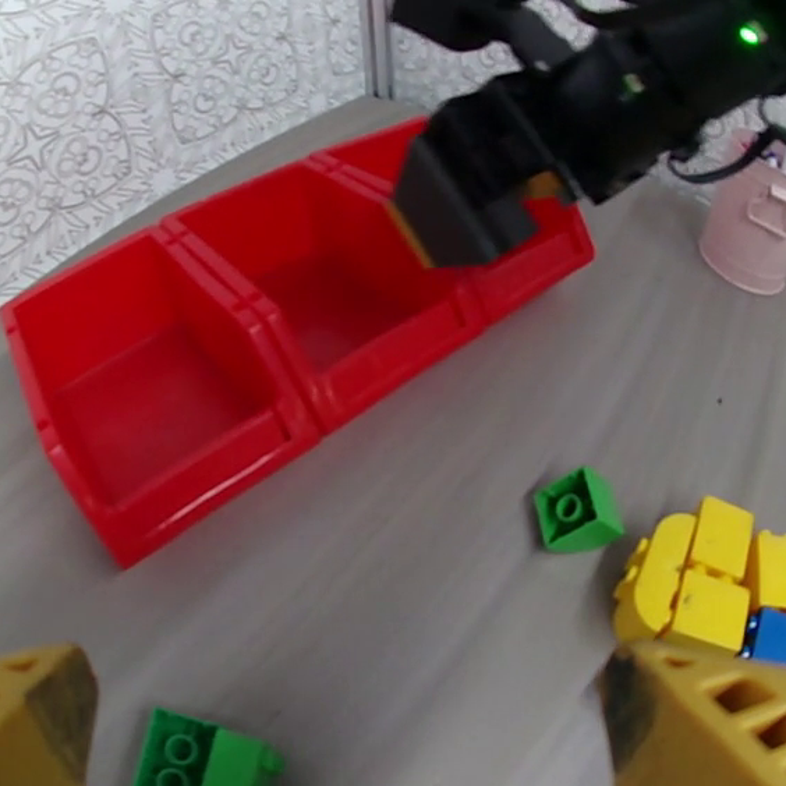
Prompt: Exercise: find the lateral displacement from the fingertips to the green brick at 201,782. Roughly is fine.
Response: left: 6 cm

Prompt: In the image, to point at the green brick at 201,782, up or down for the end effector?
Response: down

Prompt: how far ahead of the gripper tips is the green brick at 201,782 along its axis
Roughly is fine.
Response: 5 cm

